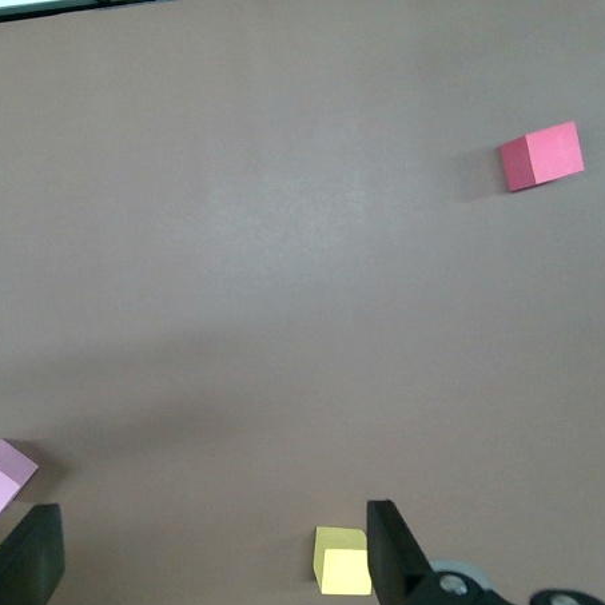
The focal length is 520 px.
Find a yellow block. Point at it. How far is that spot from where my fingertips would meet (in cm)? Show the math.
Where the fingertips would meet: at (216, 510), depth ≈ 16.4 cm
Yellow block: at (341, 561), depth ≈ 63.3 cm
Forward = object depth − fingertip depth = 63.3 − 16.4 = 46.9 cm
Right of the fingertips ≈ 12.3 cm
Down from the fingertips ≈ 23.5 cm
Straight-line distance = √(forward² + right² + down²) = √(46.9² + 12.3² + 23.5²) = 53.9 cm
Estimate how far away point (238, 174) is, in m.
0.643
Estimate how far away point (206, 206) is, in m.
0.645
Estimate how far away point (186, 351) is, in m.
0.659
